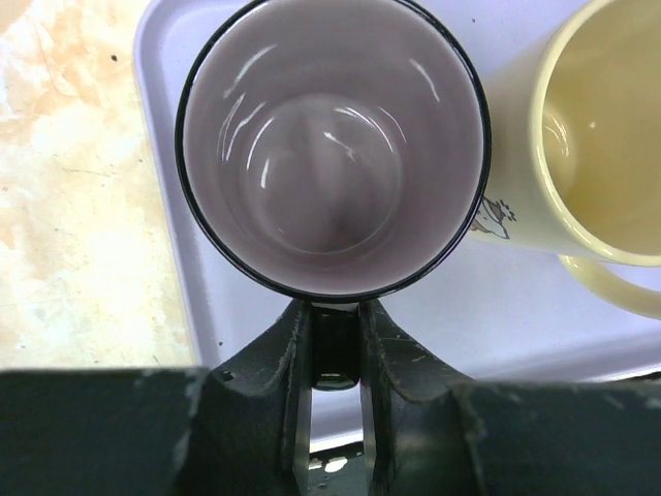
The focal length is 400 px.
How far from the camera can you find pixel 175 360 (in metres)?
0.200

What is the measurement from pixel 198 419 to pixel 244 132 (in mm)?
123

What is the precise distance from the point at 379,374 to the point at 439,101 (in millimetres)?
89

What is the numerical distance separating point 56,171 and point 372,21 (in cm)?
16.0

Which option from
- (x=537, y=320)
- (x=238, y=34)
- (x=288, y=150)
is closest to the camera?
(x=238, y=34)

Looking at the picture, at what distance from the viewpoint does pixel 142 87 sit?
185 millimetres

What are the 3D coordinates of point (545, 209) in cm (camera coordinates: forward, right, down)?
(11.6, 6.1, -1.1)

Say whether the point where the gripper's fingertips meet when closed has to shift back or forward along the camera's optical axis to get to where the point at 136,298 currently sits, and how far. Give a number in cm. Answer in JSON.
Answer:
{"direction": "forward", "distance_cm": 4.7}

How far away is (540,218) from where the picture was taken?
0.397 feet

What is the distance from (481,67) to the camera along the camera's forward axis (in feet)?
0.661

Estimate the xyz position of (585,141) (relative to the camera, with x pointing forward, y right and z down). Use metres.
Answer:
(0.182, 0.114, -0.049)

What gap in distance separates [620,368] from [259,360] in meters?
0.227

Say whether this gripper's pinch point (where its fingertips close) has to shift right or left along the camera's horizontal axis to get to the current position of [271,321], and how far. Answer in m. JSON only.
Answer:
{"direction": "left", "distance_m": 0.033}

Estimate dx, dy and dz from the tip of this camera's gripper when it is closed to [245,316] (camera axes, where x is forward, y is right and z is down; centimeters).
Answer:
(5.1, -4.6, 1.5)

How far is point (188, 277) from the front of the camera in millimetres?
196

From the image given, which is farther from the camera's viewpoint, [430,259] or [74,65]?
[74,65]

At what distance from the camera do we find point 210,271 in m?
0.196

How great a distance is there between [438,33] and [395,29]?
0.53 inches

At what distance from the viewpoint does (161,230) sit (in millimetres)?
194

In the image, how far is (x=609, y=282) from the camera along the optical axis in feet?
0.540

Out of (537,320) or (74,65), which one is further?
(537,320)

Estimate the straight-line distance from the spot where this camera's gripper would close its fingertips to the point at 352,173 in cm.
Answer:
4.9

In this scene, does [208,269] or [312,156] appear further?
[208,269]

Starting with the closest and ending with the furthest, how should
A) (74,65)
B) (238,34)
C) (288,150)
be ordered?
1. (238,34)
2. (288,150)
3. (74,65)

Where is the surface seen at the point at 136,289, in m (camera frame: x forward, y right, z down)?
(0.195, -0.097, 0.020)

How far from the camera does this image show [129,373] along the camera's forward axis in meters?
0.035

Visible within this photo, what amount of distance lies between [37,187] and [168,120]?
69 mm
